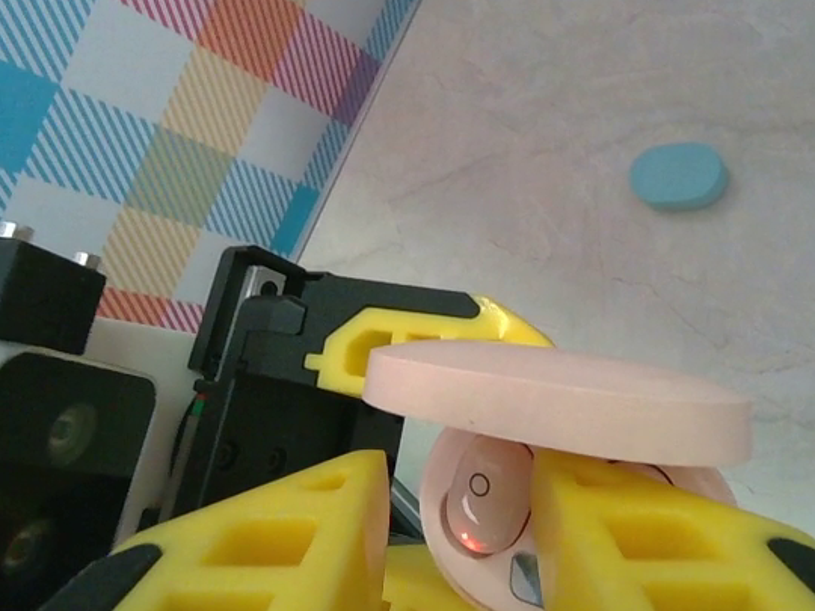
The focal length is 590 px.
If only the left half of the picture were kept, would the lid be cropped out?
yes
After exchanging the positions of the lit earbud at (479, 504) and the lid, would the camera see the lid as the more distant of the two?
yes
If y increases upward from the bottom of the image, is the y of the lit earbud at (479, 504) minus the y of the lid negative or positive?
negative
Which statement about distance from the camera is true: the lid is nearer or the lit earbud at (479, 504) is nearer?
the lid is nearer
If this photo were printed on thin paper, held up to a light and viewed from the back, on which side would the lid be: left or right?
left
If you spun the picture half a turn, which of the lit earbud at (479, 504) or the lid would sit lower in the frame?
the lid
